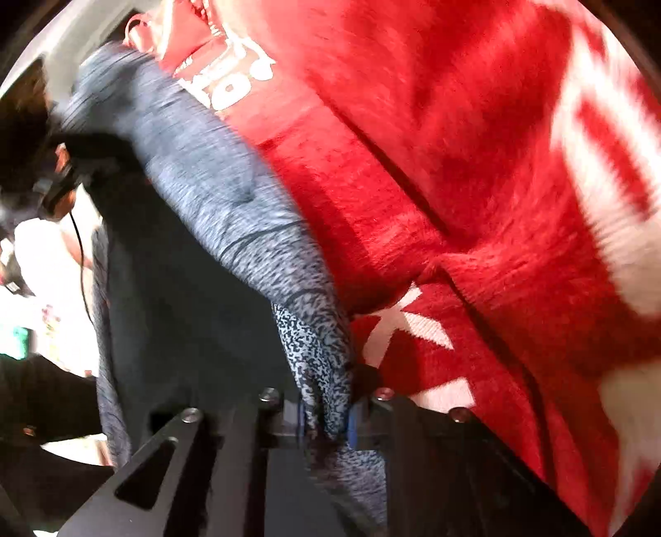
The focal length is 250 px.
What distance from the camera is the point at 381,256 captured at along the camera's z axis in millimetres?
150

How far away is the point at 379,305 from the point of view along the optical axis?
143 mm

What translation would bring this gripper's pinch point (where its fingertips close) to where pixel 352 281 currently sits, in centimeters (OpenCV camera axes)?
(1.5, -3.7, 2.2)

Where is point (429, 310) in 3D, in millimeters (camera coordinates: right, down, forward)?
(54, 15, 125)

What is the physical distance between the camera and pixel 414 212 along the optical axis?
0.14m

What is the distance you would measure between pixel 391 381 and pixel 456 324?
0.04 m

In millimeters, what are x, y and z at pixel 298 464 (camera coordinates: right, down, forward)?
(-13, 89, 100)

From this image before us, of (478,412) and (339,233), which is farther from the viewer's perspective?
(339,233)

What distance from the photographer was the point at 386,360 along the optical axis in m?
0.12

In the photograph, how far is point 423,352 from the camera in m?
0.12

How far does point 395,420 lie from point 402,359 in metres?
0.06

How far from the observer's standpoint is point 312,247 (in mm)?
80

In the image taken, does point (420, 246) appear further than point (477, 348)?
Yes

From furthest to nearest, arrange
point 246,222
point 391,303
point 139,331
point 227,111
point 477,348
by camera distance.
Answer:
1. point 227,111
2. point 139,331
3. point 391,303
4. point 477,348
5. point 246,222

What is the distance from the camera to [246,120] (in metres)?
0.23

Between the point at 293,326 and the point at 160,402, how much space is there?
165 mm

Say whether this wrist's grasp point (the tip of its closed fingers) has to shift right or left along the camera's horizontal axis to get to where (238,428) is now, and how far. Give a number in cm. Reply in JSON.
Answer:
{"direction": "left", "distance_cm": 2.3}

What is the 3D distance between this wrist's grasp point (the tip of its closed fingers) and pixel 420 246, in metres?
0.08

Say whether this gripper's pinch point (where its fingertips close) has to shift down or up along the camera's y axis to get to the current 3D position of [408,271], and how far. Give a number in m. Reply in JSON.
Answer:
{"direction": "up", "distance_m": 0.042}

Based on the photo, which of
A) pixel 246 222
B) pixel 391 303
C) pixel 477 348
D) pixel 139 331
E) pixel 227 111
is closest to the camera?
pixel 246 222

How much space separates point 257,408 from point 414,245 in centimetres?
12.0

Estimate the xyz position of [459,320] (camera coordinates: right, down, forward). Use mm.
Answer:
(67, 20, 115)

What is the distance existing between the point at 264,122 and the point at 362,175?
0.427 feet

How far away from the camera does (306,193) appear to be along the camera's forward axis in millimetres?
174

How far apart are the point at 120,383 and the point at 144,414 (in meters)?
0.04

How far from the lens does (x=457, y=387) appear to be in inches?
4.07

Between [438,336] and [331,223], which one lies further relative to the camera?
[331,223]
